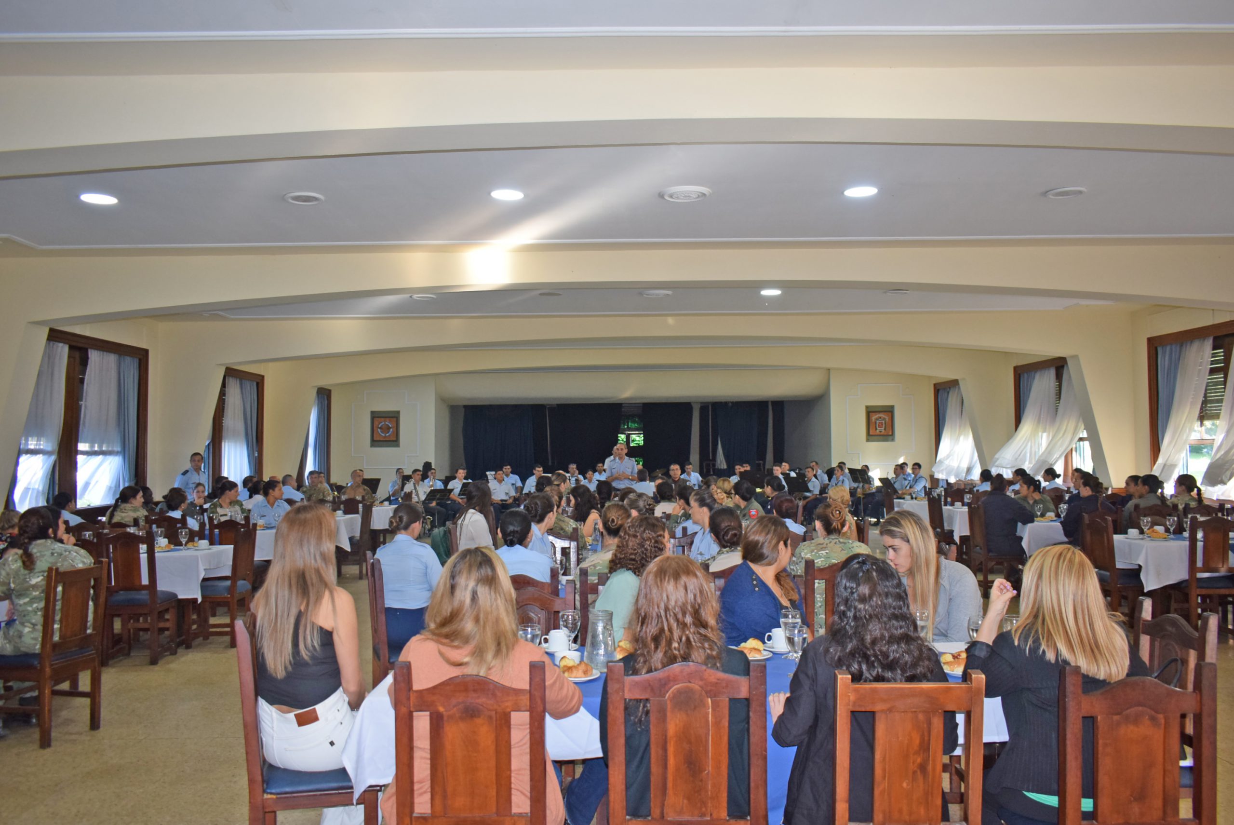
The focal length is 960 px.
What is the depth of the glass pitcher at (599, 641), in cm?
333.4
